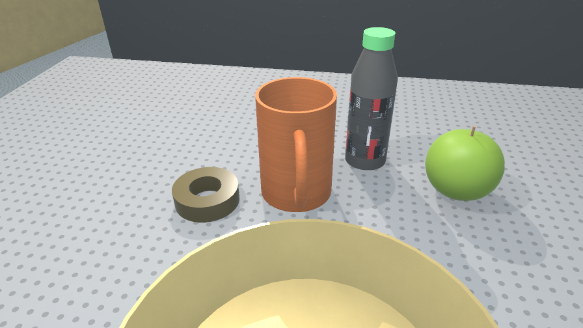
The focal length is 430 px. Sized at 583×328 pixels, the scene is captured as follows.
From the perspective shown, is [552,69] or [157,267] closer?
[157,267]

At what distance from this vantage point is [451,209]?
420mm

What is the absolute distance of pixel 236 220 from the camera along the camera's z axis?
1.346 ft

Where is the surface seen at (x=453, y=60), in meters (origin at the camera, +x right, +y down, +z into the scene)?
(0.301, -0.192, 0.793)

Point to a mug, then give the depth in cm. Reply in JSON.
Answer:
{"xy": [284, 136], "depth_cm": 37.1}

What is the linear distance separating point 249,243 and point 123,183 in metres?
0.197

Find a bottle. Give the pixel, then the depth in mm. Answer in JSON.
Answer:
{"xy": [371, 101], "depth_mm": 426}

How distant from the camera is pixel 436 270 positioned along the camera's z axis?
0.304m

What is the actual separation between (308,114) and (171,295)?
0.176m

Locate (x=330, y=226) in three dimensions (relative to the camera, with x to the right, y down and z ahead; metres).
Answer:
(0.031, 0.050, 0.341)

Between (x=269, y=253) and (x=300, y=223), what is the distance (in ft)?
0.115

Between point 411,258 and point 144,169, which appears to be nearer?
point 411,258

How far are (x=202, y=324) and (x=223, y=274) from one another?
0.125ft

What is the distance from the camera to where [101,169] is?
48.1cm

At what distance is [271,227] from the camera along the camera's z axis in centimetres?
34.0

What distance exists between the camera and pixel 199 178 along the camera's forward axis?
1.428ft

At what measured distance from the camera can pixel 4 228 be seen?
1.323ft

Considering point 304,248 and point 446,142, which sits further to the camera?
point 446,142

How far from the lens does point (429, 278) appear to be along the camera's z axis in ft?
1.007
